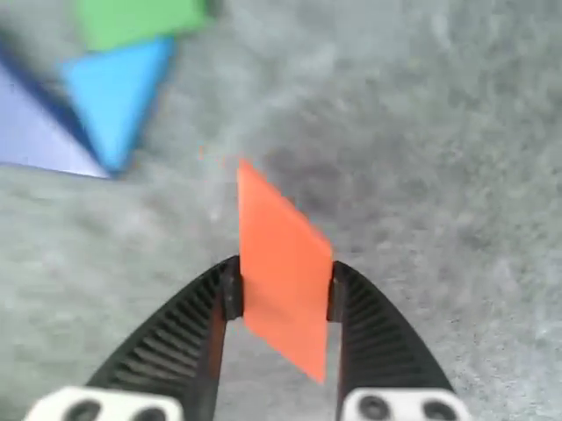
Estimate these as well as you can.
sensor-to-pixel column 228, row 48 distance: 5.0 inches.
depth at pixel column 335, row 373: 7.2 inches.
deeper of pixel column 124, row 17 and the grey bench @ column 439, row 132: The grey bench @ column 439, row 132.
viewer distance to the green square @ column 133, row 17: 4.6 inches.
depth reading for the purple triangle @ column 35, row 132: 5.1 inches.
